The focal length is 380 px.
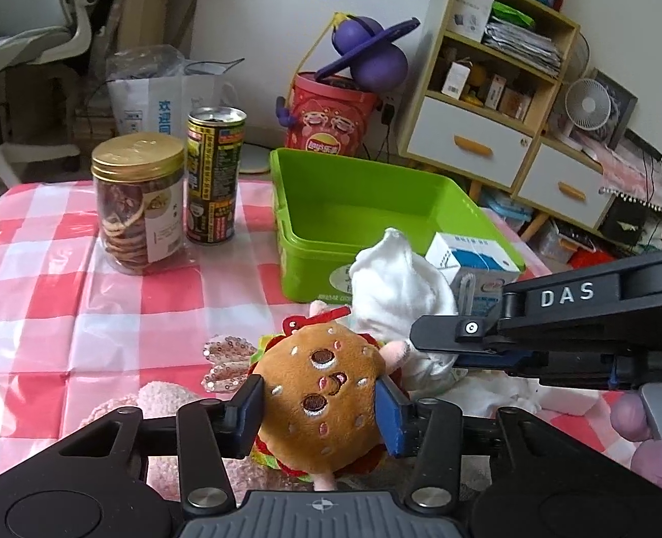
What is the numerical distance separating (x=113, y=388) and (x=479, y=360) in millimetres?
233

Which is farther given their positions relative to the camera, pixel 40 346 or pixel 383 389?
pixel 40 346

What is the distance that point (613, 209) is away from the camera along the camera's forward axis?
105.7cm

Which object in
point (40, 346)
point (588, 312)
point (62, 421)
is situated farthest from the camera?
point (40, 346)

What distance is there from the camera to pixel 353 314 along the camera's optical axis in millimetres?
208

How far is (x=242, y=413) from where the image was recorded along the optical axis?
0.338ft

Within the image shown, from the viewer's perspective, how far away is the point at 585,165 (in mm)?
1008

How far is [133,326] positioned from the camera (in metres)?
0.268

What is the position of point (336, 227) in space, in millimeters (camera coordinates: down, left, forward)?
(-49, -6, 447)

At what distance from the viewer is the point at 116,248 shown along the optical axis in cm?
30.0

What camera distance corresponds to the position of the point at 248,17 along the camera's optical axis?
1083mm

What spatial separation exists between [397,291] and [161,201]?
8.15 inches

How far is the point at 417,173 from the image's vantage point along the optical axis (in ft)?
1.604

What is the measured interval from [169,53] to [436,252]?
3.423ft

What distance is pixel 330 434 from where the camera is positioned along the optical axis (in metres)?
0.126

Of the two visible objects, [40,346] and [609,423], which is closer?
[40,346]

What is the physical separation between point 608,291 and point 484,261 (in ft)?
0.549

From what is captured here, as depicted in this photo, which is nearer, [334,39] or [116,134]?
[334,39]

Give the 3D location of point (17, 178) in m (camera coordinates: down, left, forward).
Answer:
(-0.274, 0.865, 0.766)

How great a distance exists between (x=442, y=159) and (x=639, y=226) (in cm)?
82.5

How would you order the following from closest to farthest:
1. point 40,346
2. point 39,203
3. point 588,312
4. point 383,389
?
point 588,312 < point 383,389 < point 40,346 < point 39,203

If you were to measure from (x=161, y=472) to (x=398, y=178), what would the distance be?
437mm

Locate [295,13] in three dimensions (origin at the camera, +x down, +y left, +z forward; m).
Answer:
(-0.866, 0.112, 1.070)
